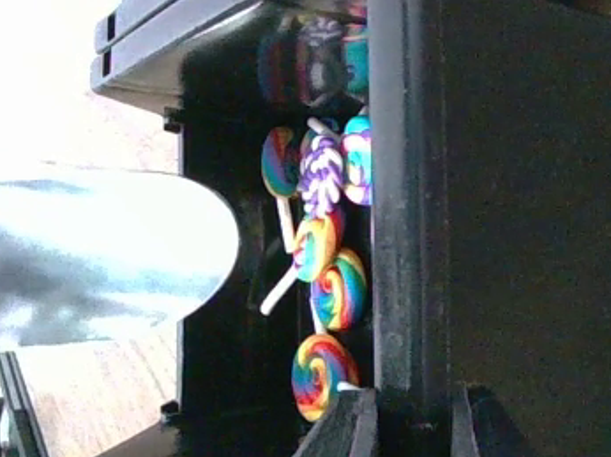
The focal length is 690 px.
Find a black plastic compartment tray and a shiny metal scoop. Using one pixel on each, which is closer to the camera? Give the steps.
Black plastic compartment tray: at (523, 267), depth ≈ 10.6 cm
Shiny metal scoop: at (69, 254), depth ≈ 18.6 cm
Comparison: 10.6 < 18.6
Closer to the camera: black plastic compartment tray
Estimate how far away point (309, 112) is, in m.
0.212
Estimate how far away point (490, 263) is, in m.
0.101
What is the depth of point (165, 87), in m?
0.188
